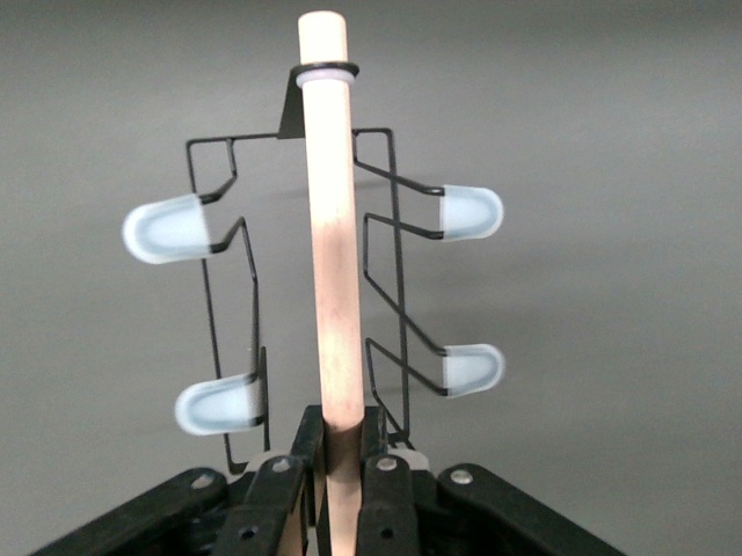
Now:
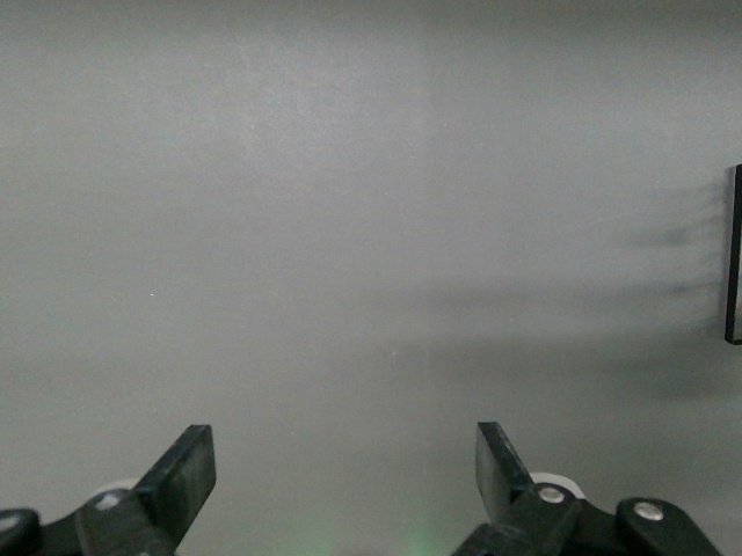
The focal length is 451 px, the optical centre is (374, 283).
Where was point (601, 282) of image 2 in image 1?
[715, 283]
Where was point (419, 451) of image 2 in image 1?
[541, 478]
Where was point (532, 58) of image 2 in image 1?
[639, 62]
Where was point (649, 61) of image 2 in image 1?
out of view
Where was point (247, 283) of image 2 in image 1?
hidden
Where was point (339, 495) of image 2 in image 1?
hidden
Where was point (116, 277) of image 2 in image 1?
[208, 336]
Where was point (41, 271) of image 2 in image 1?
[122, 340]
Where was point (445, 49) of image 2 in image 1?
[551, 60]
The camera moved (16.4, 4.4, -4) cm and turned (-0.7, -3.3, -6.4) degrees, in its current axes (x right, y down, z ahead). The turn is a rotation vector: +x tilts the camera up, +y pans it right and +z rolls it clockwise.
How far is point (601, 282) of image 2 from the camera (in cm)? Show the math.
Same point in image 1: (715, 283)
Lens distortion: small
Without the rotation = (715, 283) rotated by (0.7, 3.3, 6.4) degrees = (756, 319)
Parallax in x = 756 − 601 = 155 px
Pixels from centre = 756 − 374 = 382 px
Depth = (focal length × move right − pixels from centre × move ahead) ÷ parallax = (451 × 16.4 − 382 × (-4)) ÷ 155 = (7396.4 − (-1528)) ÷ 155 = 8924.4 ÷ 155 = 57.6 cm
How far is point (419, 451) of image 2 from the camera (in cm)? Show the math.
Same point in image 1: (541, 478)
Lens distortion: small
Without the rotation = (541, 478) rotated by (0.7, 3.3, 6.4) degrees = (547, 495)
Parallax in x = 547 − 419 = 128 px
Pixels from centre = 547 − 374 = 173 px
Depth = (focal length × move right − pixels from centre × move ahead) ÷ parallax = (451 × 16.4 − 173 × (-4)) ÷ 128 = (7396.4 − (-692)) ÷ 128 = 8088.4 ÷ 128 = 63.2 cm
